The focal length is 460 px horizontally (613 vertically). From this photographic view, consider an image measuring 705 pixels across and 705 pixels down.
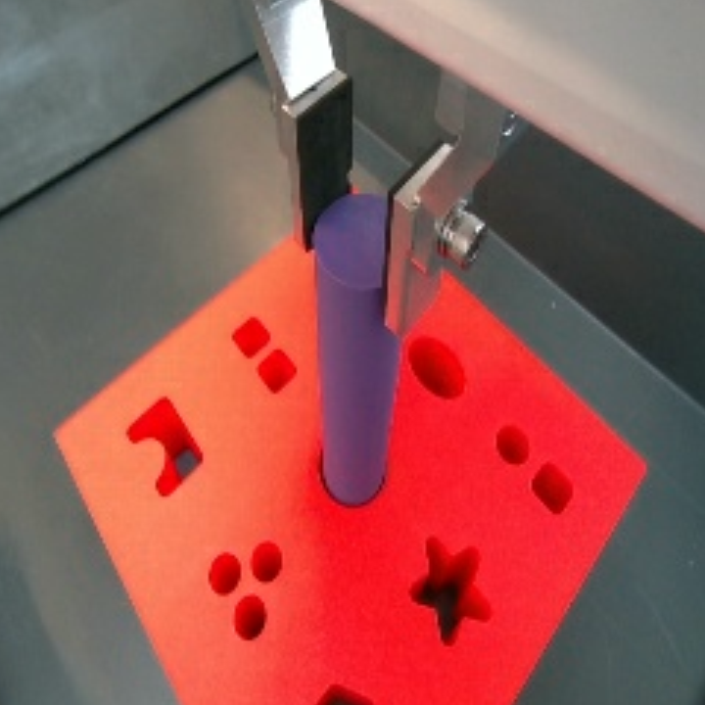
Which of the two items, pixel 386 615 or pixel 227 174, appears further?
pixel 227 174

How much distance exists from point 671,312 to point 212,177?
37.2cm

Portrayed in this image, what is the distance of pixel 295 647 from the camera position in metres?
0.201

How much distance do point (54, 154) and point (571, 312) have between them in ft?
1.492

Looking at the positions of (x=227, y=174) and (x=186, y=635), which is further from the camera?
(x=227, y=174)

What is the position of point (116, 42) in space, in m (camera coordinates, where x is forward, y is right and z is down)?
(0.430, -0.227, -0.223)

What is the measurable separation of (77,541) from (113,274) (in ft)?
0.539

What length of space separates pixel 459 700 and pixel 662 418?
0.219 meters

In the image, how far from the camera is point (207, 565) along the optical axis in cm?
21.5

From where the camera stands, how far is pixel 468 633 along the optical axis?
0.207m

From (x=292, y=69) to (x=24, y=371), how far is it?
294 millimetres

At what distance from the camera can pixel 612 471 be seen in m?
0.244

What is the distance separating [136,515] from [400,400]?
0.478 feet

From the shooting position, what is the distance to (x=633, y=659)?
249 mm

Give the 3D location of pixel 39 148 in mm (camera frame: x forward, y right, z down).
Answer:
(399, -280, -137)

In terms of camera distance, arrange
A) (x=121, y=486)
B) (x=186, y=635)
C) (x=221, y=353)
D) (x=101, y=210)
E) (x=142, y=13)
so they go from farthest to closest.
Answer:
(x=142, y=13), (x=101, y=210), (x=221, y=353), (x=121, y=486), (x=186, y=635)

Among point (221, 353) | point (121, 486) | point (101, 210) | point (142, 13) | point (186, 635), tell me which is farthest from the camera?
point (142, 13)

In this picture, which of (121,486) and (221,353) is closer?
(121,486)

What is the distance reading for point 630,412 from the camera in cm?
31.8

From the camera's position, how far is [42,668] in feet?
0.779

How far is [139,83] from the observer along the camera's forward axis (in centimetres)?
44.1

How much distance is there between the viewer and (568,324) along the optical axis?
350 millimetres

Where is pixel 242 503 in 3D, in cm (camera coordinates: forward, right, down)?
(23.0, -5.6, 5.7)
